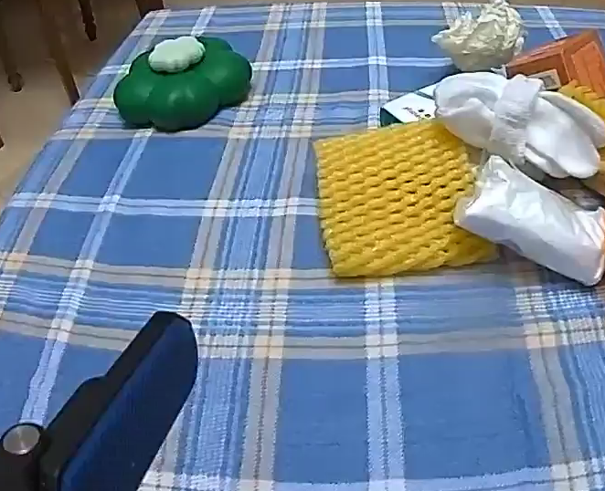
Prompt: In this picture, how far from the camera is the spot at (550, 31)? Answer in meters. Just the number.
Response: 0.406

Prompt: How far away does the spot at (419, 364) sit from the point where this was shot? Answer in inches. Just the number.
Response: 8.8

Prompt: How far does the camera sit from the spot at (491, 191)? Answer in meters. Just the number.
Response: 0.226

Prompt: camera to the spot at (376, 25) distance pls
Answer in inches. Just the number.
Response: 17.1

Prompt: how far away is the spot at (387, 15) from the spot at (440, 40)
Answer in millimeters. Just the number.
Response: 120

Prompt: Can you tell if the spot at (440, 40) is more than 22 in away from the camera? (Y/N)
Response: N

